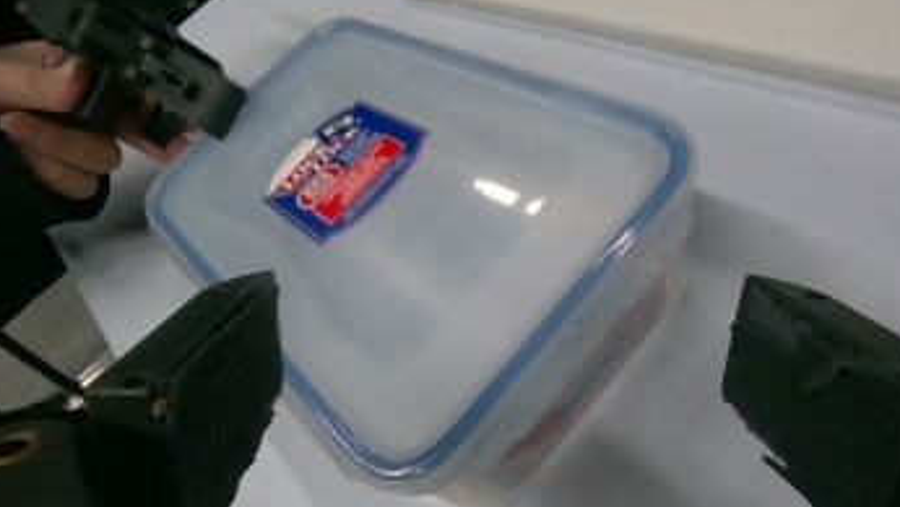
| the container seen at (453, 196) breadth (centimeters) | 12.3 |
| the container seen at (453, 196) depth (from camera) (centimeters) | 16.6 |
